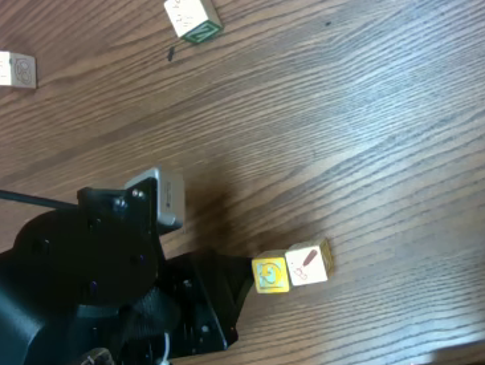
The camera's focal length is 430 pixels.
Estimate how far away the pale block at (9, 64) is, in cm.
39.2
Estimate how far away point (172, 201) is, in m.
0.303
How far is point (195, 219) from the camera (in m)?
0.406
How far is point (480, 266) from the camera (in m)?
0.345
